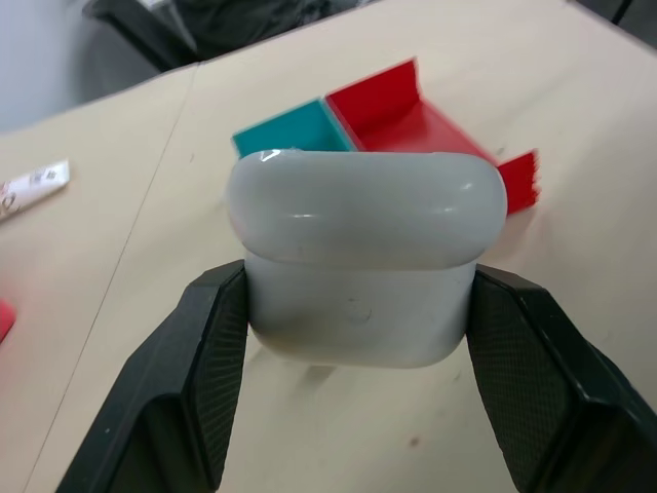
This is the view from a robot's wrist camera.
The real-world width of the white case at x=364, y=258 is close to 5 centimeters.
